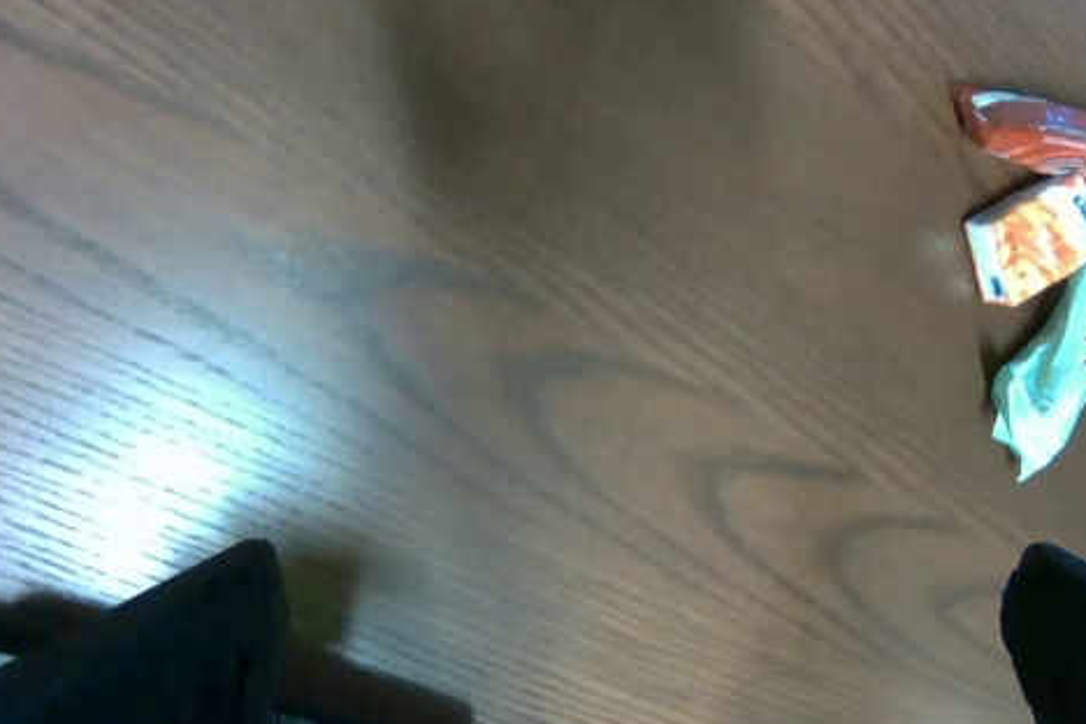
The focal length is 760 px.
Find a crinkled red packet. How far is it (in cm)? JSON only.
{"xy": [1033, 131], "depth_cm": 41.1}
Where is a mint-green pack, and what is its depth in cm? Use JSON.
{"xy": [1059, 372], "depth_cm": 45.3}
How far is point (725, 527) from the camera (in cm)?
40.2
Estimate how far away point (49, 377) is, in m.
0.29
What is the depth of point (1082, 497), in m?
0.50
